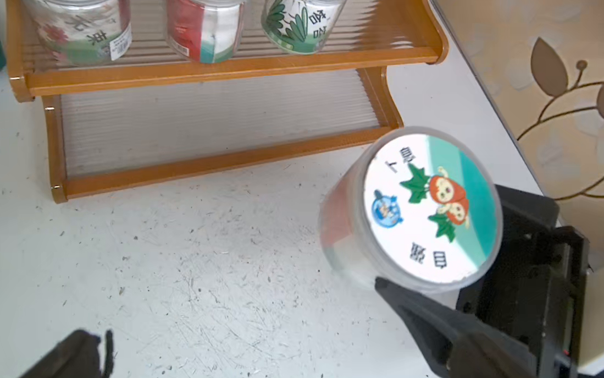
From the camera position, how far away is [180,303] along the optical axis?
0.428 m

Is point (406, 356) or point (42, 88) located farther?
point (406, 356)

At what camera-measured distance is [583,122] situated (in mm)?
690

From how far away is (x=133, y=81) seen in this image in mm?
325

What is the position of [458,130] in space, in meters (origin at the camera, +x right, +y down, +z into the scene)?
(0.283, -0.104, 0.683)

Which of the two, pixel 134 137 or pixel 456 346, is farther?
pixel 134 137

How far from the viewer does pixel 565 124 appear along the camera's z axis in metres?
0.717

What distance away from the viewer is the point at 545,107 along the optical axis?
741 mm

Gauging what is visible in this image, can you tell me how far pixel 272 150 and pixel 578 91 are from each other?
581 mm

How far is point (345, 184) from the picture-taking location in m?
0.214

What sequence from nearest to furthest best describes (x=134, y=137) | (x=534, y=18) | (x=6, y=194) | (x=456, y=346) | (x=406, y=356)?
(x=456, y=346), (x=6, y=194), (x=134, y=137), (x=406, y=356), (x=534, y=18)

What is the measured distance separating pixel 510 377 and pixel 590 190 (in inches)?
31.13

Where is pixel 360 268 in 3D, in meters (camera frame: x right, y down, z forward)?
(0.032, 0.041, 0.219)

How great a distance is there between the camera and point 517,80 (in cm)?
77.5

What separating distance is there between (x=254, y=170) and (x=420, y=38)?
28.7 centimetres

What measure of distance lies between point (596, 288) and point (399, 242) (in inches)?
4.79

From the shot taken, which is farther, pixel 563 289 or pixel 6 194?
pixel 6 194

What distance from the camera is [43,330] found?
0.375m

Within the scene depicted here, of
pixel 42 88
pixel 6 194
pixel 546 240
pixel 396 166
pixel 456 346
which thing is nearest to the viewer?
pixel 456 346

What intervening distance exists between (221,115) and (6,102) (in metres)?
0.268

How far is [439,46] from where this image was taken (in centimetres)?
48.5

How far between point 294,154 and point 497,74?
55.1cm

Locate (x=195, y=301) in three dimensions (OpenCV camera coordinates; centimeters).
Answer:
(-12.3, 11.8, 43.5)
